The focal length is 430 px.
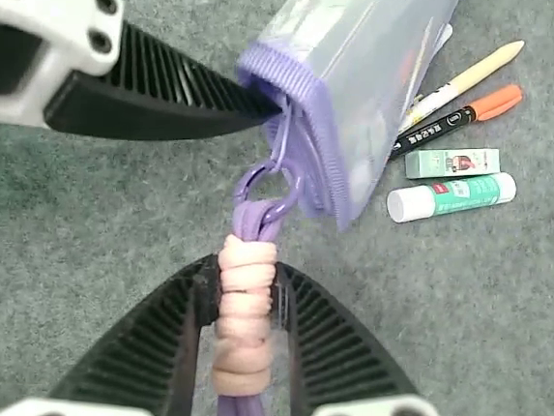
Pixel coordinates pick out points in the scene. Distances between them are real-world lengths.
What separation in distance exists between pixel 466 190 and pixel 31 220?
0.249 meters

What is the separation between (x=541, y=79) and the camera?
1.018 ft

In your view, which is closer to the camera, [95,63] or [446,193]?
[95,63]

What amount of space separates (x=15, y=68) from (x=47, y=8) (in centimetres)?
1.6

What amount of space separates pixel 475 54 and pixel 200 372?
0.269 m

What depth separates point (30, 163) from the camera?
22.6cm

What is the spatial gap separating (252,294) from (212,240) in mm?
122

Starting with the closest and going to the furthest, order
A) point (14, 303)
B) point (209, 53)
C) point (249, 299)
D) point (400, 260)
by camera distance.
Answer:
point (249, 299) < point (14, 303) < point (209, 53) < point (400, 260)

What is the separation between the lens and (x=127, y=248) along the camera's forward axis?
236 mm

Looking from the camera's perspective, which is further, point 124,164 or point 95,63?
point 124,164

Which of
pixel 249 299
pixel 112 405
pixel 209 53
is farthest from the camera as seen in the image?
pixel 209 53

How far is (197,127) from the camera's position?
0.127 m

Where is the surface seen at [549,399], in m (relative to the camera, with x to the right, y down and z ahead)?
(0.187, 0.131, 0.301)

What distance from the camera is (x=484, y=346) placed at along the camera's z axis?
0.289m

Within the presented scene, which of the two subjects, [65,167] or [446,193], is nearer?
[65,167]

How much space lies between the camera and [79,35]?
0.308 ft

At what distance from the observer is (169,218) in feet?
0.793

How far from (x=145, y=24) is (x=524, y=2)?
262mm

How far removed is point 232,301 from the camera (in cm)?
12.7

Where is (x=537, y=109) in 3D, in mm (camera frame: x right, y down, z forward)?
(183, -69, 308)

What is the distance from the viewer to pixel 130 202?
0.237 meters

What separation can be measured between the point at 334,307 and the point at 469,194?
0.194m

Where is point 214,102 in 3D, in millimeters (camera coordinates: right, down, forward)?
(-19, -32, 130)
